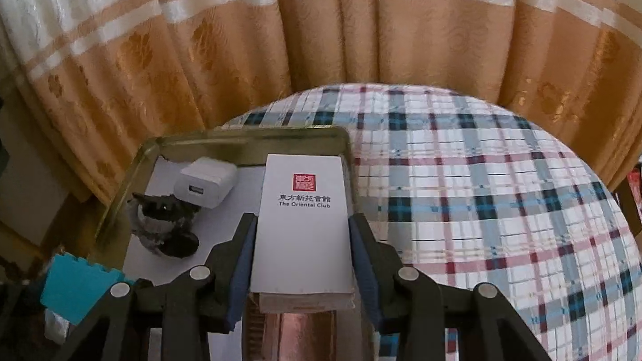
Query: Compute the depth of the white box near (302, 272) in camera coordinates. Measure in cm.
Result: 9.7 centimetres or so.
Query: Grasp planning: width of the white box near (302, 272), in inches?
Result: Approximately 1.5 inches.
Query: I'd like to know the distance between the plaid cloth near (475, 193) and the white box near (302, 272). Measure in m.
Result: 0.196 metres
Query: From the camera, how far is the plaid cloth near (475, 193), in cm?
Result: 21.1 centimetres or so.
